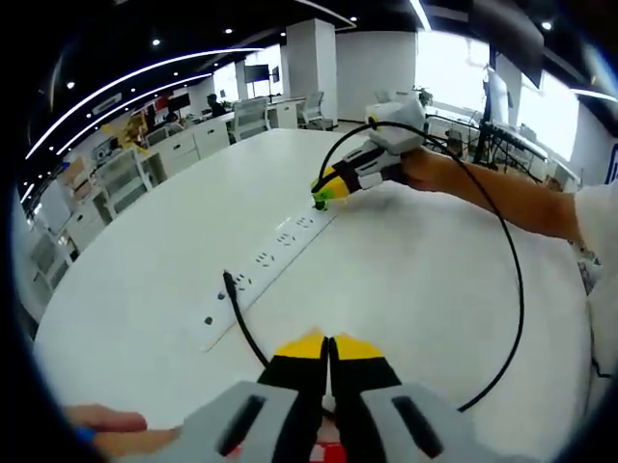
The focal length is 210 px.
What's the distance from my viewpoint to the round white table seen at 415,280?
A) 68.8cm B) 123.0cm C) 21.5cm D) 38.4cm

C

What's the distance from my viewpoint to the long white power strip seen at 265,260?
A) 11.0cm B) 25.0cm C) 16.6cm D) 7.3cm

B

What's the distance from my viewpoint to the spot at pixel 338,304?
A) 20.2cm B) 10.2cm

A

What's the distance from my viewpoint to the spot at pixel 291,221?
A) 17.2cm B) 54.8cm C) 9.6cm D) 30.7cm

D

